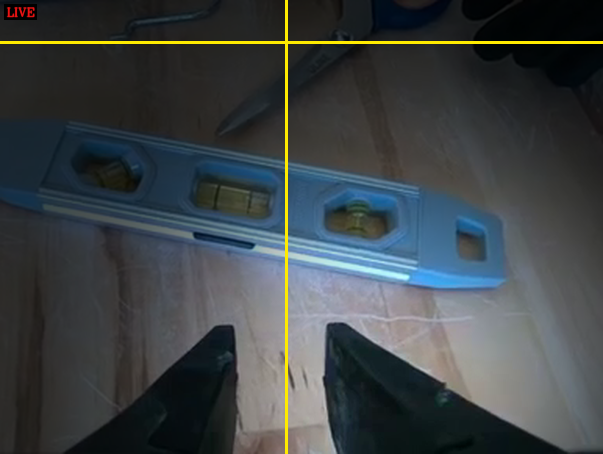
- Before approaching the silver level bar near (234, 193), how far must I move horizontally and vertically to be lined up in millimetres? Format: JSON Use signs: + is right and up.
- {"right_mm": -10, "up_mm": 7}
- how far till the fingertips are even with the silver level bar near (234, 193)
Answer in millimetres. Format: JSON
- {"value_mm": 112}
